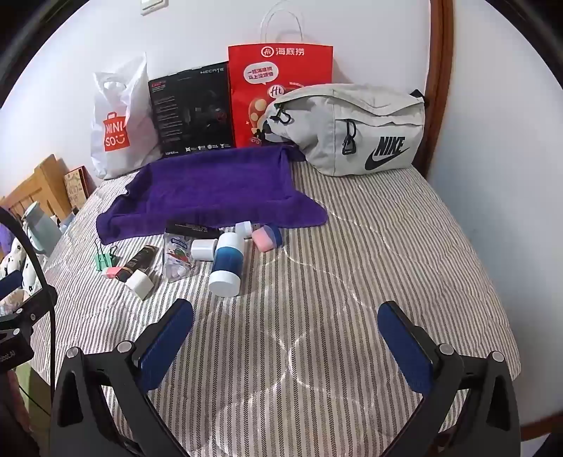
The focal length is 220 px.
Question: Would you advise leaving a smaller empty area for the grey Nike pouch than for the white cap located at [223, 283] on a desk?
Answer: no

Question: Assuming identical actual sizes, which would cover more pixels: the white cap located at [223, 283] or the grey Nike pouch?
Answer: the white cap

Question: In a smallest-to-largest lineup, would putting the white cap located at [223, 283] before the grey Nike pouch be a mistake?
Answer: no

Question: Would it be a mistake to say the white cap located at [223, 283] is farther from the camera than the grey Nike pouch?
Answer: yes

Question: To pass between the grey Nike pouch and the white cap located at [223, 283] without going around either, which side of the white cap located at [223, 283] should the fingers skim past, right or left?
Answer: right

